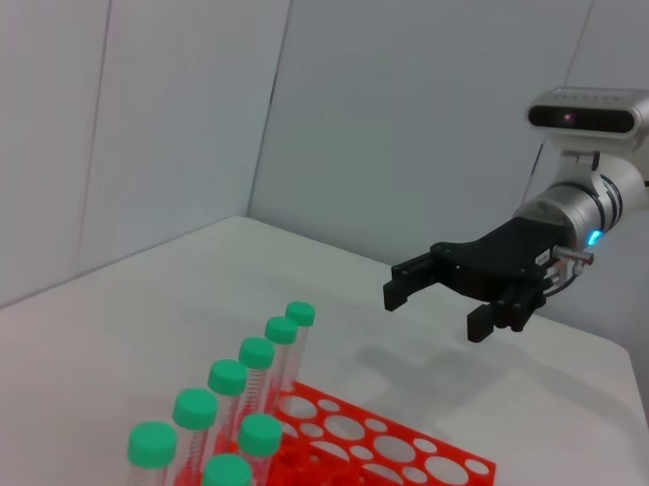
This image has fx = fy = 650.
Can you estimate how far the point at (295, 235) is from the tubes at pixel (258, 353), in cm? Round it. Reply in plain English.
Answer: distance from the tubes at pixel (258, 353) to the point at (295, 235) is roughly 61 cm
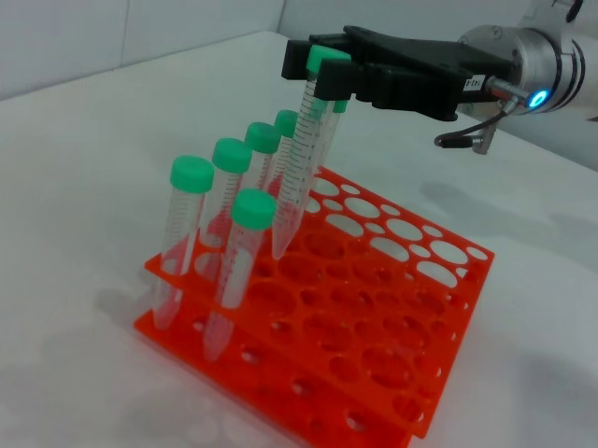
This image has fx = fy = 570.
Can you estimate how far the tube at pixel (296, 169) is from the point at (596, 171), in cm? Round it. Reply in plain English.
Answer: distance from the point at (596, 171) to the tube at pixel (296, 169) is roughly 72 cm
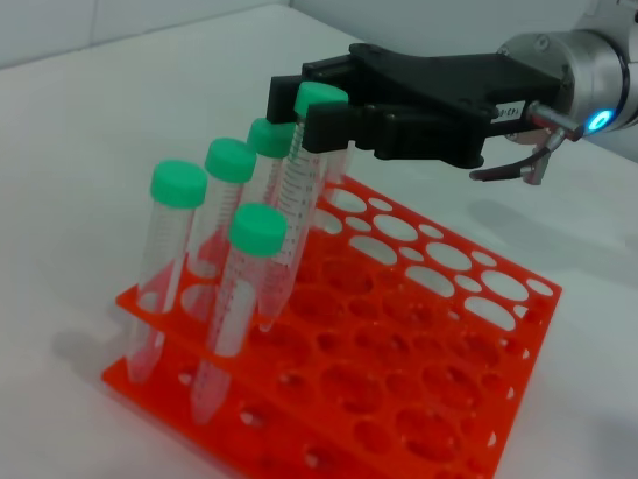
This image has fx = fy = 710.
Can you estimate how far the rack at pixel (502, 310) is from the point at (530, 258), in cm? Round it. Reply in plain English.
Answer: distance from the point at (530, 258) to the rack at pixel (502, 310) is roughly 13 cm
